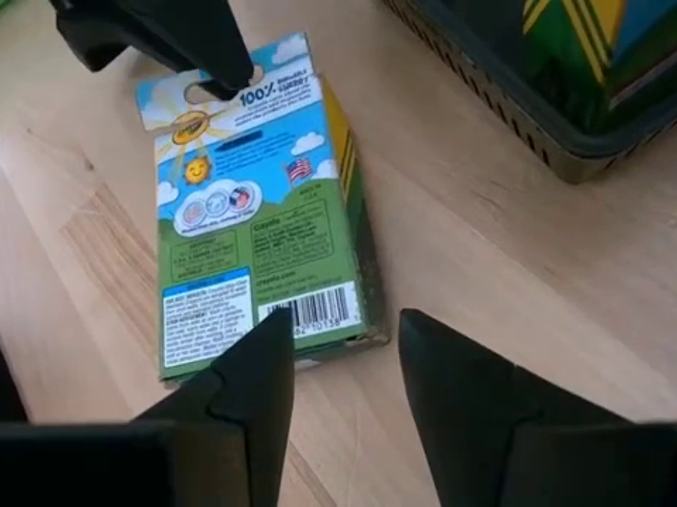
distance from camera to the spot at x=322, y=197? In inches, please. 5.6in
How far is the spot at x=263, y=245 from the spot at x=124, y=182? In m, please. 0.117m
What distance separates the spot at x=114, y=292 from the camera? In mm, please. 201mm
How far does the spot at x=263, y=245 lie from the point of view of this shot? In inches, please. 5.6in
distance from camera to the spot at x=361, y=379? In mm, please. 154mm
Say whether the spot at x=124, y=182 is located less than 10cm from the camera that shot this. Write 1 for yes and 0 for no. 0
